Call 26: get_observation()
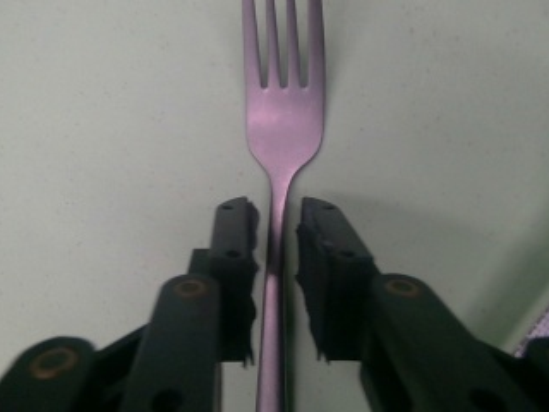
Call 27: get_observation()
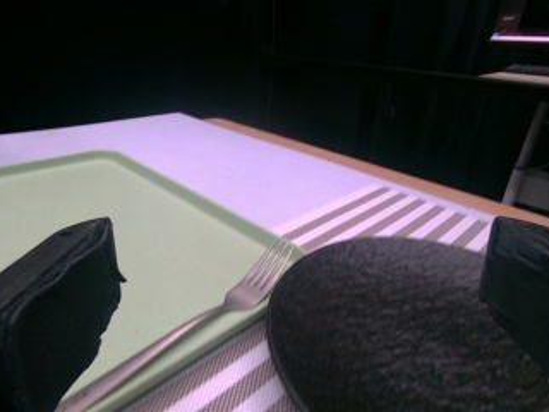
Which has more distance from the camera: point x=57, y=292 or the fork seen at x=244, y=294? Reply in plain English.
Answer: The fork seen at x=244, y=294 is the farther one.
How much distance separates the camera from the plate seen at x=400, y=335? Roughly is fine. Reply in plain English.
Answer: Approximately 23 cm.
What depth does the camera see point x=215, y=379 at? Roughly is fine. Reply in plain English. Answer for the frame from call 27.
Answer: It's roughly 20 cm from the lens.
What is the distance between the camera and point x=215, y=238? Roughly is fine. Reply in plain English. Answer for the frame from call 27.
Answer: It's 33 cm away.
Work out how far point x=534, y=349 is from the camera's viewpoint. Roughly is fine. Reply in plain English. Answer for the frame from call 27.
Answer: About 7 cm.
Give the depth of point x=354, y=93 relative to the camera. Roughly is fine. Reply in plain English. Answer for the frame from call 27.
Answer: About 163 cm.
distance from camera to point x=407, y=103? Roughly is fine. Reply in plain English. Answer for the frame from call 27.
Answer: Its depth is about 189 cm.
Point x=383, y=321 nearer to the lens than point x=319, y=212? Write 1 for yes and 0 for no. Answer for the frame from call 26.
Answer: 1
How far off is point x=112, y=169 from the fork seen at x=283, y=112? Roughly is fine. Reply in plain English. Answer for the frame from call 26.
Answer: I get 7 cm.
